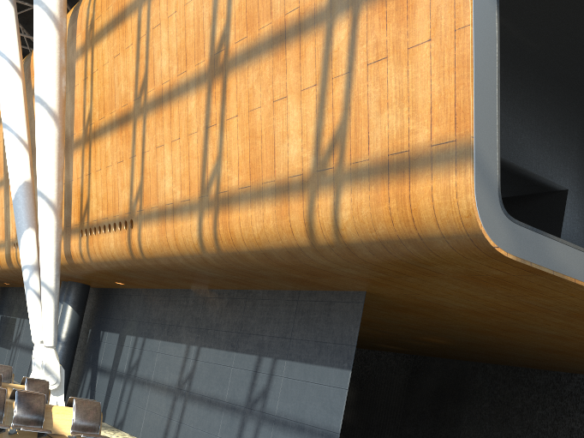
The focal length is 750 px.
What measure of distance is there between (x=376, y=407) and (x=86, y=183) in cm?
1455

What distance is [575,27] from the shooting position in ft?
43.1

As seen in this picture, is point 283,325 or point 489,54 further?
point 283,325

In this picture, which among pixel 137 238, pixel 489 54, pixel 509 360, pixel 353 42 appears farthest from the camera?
pixel 509 360

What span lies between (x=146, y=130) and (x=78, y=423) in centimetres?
445

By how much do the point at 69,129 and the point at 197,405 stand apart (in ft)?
19.7

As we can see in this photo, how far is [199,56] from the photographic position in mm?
10202

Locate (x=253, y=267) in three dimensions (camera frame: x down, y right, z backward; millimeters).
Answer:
(633, -500, -9787)

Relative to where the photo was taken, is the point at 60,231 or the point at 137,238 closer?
the point at 137,238

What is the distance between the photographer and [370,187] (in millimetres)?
6996

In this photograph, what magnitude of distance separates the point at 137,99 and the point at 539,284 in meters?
7.43

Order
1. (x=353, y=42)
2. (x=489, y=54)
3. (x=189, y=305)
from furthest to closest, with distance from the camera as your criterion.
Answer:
(x=189, y=305) → (x=353, y=42) → (x=489, y=54)

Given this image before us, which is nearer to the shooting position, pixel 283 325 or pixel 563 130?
pixel 283 325

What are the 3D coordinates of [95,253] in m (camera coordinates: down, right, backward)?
(0.64, -3.56, -14.05)

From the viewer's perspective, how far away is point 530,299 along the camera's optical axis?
7809 millimetres

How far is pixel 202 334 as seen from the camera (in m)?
13.6

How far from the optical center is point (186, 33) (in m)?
10.6

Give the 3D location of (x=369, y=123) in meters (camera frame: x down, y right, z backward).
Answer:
(-0.86, 0.71, -7.04)

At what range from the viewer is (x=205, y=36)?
396 inches

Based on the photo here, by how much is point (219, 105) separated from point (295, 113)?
183cm

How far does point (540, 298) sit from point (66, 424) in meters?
7.10

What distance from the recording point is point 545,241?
20.7 ft

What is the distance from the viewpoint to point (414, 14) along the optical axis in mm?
6557
